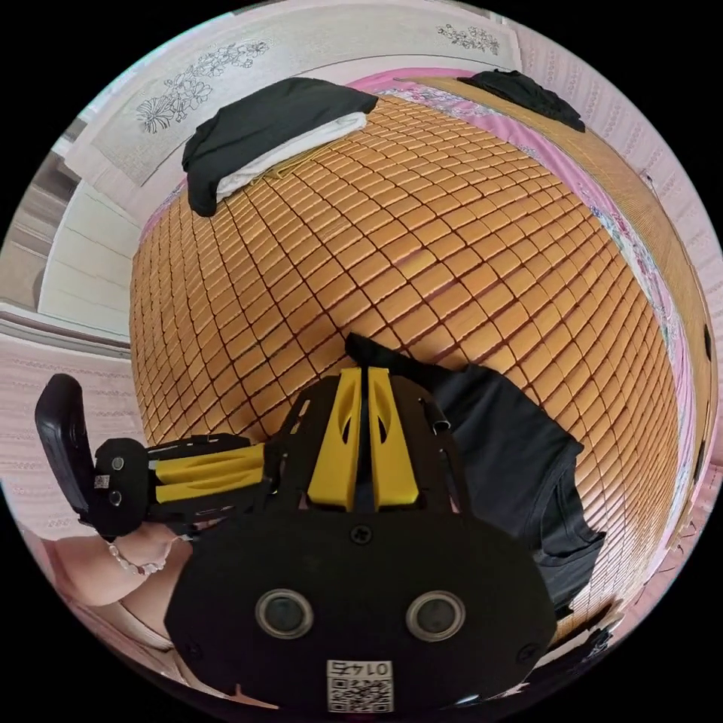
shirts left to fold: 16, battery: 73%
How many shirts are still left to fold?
16 shirts
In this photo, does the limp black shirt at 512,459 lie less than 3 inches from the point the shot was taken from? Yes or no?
no
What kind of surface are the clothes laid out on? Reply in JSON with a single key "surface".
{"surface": "bed covered with a tan tiled mat"}
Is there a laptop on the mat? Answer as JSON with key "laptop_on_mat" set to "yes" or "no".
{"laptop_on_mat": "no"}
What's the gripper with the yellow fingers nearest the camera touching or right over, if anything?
Its yellow fingers are at a piece of black clothing, but I can't tell if they're gripping it.
